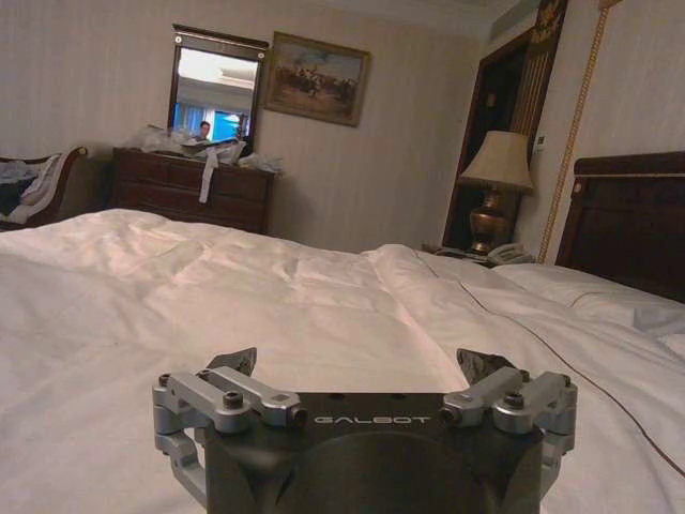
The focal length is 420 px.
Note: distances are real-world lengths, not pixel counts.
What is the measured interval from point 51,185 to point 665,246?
3440mm

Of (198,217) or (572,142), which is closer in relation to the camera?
(572,142)

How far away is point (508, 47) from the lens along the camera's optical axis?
122.39 inches

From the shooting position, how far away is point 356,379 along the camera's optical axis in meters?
0.61

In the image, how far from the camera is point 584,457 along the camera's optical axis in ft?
1.46

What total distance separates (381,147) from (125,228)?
2.71 meters

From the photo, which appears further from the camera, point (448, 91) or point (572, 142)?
point (448, 91)

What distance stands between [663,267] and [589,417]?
1.34 m

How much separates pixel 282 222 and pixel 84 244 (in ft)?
8.84

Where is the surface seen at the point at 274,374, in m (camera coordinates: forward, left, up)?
(0.591, 0.089, -0.162)

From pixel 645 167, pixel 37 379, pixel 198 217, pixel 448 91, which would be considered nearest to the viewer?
pixel 37 379

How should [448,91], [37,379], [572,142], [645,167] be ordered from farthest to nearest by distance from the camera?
[448,91], [572,142], [645,167], [37,379]

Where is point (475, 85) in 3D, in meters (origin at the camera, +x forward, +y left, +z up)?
(3.644, -1.208, 1.526)

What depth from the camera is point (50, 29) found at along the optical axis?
329.4 cm

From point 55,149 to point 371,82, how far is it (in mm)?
2727

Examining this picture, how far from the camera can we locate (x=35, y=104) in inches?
133.38

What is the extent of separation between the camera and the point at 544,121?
98.78 inches

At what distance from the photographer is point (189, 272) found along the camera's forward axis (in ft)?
3.33

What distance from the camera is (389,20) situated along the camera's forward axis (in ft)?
11.57

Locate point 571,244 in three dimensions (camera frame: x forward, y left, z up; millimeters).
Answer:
(2013, -1129, 72)

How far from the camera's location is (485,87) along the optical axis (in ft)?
11.69

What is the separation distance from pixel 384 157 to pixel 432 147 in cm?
44.9
